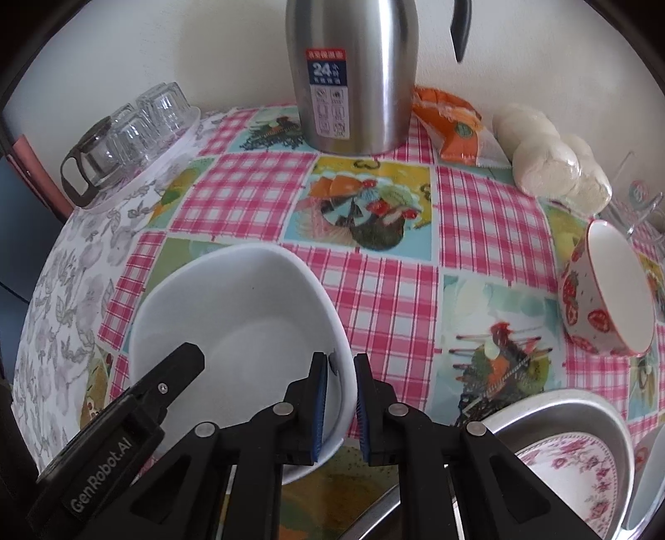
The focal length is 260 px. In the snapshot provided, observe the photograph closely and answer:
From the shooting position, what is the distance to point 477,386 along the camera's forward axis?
0.141 meters

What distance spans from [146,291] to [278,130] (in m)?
0.244

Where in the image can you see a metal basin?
(615, 420)

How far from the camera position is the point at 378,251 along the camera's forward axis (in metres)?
0.186

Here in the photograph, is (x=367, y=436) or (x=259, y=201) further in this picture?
(x=259, y=201)

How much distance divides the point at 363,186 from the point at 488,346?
16.8 centimetres

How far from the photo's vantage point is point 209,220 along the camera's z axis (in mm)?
210

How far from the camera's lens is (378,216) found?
0.199 meters

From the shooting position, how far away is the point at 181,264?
193 millimetres

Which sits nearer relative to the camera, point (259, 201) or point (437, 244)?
point (437, 244)

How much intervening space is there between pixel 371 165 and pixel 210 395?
240 millimetres

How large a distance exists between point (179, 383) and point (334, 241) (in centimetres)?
14.3

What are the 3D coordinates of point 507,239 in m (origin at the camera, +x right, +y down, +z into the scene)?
(0.149, -0.047, 0.184)

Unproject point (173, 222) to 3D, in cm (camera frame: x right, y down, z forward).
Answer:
(-16.6, -7.2, 21.5)

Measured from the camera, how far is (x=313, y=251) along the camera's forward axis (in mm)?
189

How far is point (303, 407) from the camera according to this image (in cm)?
7.9

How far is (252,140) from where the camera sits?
26.6cm
